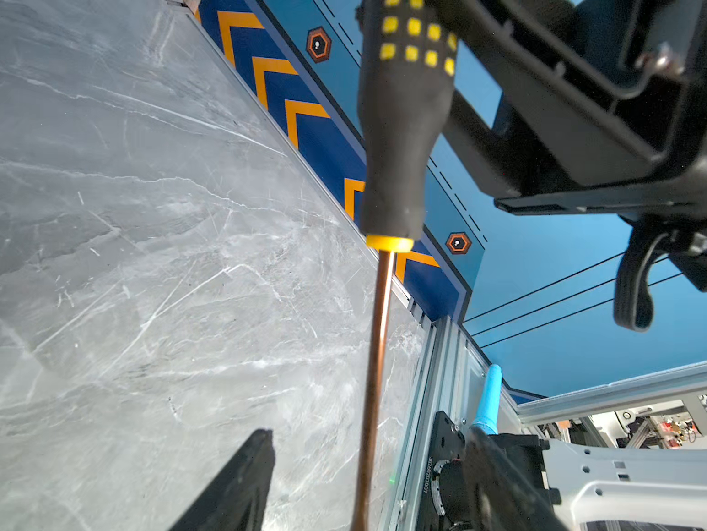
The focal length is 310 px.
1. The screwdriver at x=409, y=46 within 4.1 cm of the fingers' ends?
No.
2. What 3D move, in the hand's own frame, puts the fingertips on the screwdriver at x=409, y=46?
Right: 1.1 cm; up: 9.9 cm; forward: 2.6 cm.
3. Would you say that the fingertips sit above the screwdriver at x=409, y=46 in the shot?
No.
